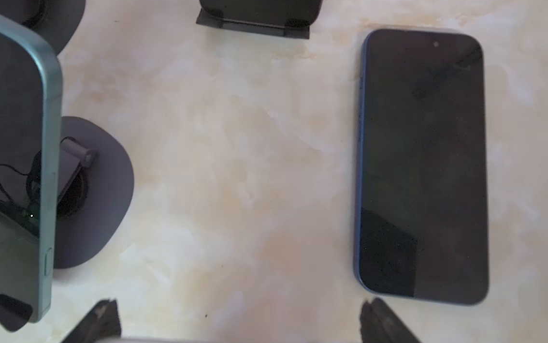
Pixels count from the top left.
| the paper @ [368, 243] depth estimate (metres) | paper not visible |
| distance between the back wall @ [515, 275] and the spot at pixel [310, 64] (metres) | not in view |
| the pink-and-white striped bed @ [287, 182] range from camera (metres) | not visible |
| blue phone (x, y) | [423, 164] |
